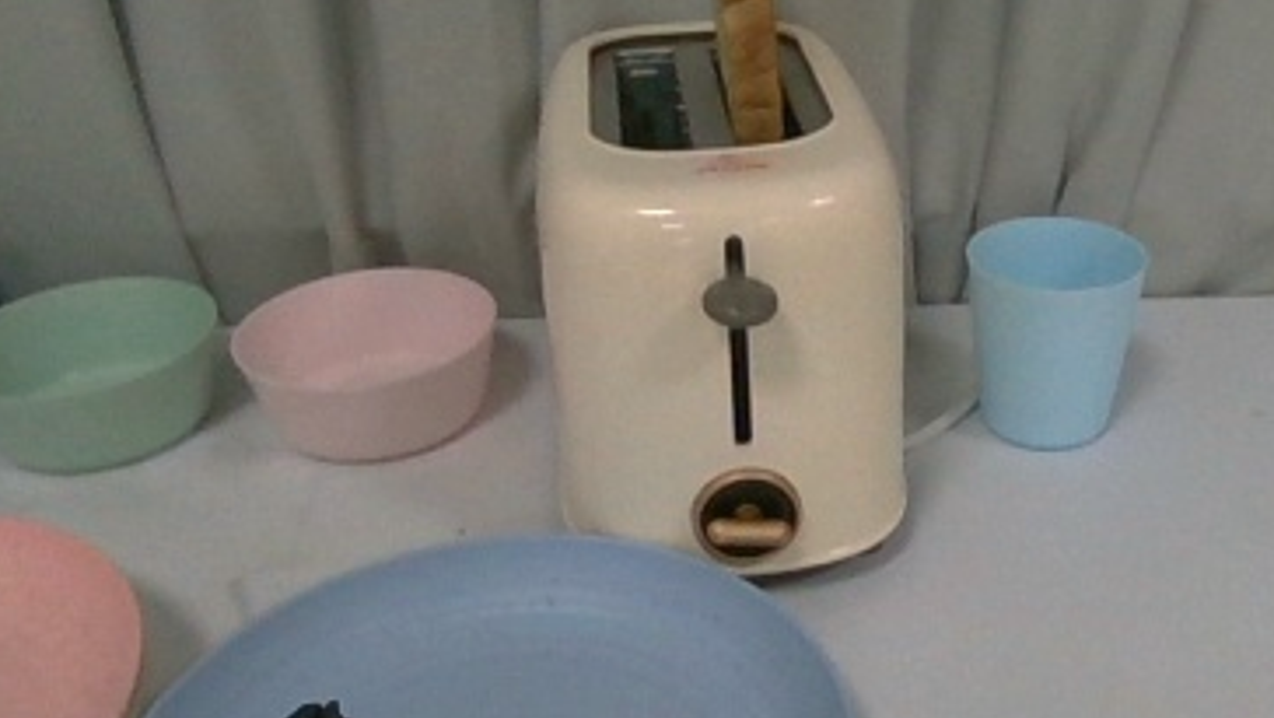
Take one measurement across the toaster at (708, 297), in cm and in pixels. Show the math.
Real size ≈ 12.7 cm
Endpoints: (544, 297), (901, 297)
Size in pixels = 901 - 544 = 357 px
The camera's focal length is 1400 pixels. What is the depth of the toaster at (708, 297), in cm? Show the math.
Depth = focal length × real size / size in pixels = 1400 × 12.7 / 357 = 49.8 cm
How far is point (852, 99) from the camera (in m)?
0.525
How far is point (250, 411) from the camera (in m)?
0.662
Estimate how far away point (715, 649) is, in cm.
48.7
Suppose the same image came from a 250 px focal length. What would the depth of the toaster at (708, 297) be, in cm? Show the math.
Depth = focal length × real size / size in pixels = 250 × 12.7 / 357 = 8.9 cm
